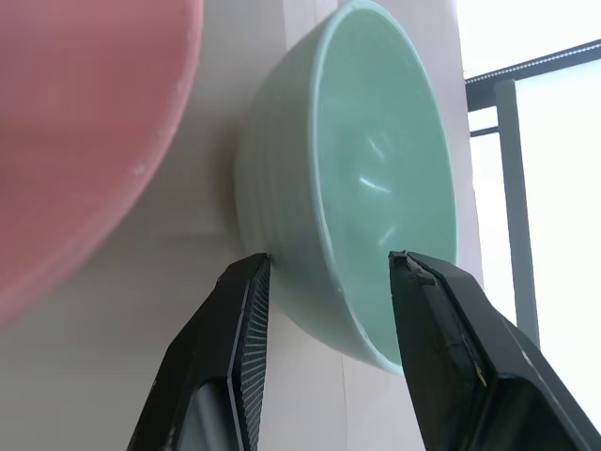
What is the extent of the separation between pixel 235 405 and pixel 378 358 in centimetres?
5.2

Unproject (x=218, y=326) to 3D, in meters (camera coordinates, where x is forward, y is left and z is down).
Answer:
(0.067, 0.014, 0.018)

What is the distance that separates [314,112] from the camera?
0.286 ft

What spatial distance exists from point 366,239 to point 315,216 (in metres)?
0.10

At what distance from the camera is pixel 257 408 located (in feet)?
0.24

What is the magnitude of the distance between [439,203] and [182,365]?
16.1cm

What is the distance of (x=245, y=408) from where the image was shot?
0.06 meters

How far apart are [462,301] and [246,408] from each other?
0.04 metres

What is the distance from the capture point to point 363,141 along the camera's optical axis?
0.18 m

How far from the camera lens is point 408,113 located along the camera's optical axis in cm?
17.9

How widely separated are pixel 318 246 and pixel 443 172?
0.12 metres

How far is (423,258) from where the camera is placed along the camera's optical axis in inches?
3.46

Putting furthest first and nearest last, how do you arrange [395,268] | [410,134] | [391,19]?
[410,134] → [391,19] → [395,268]

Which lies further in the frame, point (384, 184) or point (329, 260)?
point (384, 184)

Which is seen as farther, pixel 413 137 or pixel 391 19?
pixel 413 137

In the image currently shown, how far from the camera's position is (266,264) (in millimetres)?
89

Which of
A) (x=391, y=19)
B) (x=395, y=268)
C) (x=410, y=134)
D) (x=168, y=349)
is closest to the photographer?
(x=168, y=349)

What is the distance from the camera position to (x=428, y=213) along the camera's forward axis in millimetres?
188

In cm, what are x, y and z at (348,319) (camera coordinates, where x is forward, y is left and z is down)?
(9.3, -1.3, 2.4)

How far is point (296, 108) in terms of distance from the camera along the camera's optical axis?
0.09 meters

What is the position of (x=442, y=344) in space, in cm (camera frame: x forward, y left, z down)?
(6.3, -2.5, 2.0)

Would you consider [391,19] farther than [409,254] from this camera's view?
Yes

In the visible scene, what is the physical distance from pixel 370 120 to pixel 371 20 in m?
0.06
